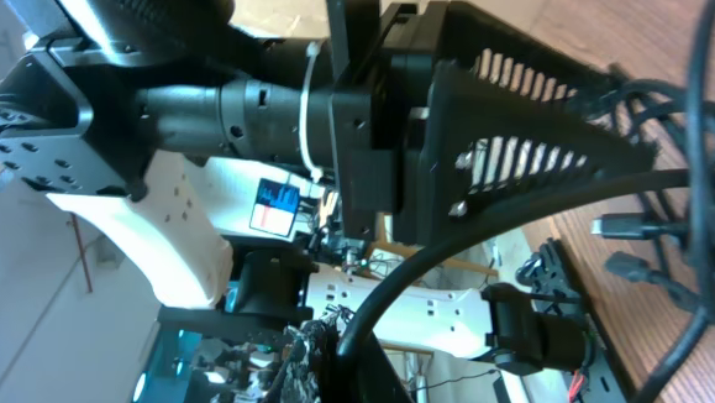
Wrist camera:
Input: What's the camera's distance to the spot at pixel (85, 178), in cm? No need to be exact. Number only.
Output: 19
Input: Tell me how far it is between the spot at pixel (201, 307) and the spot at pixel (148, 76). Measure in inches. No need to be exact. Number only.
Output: 10
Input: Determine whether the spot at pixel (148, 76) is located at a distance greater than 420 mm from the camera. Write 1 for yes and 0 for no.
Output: 0
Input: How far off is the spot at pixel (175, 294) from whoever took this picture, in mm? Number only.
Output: 348
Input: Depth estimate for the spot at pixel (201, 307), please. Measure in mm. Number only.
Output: 364
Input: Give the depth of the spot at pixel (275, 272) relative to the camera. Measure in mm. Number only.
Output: 391
